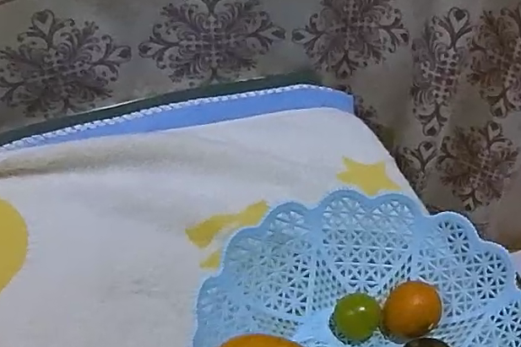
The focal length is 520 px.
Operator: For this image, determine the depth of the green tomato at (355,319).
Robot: 31.9 centimeters
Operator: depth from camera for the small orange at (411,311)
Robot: 31.5 centimeters
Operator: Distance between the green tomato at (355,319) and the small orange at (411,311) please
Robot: 3.5 centimeters
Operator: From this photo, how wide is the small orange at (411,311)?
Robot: 3.8 centimeters
